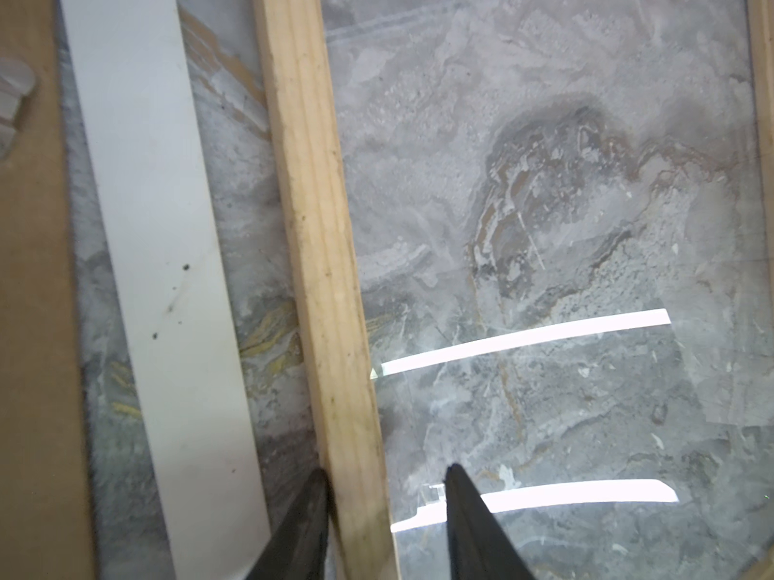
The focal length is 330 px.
Compared with the fingertips, the plain brown backing board @ <11, 492> sits off to the side by 86 millimetres to the left.
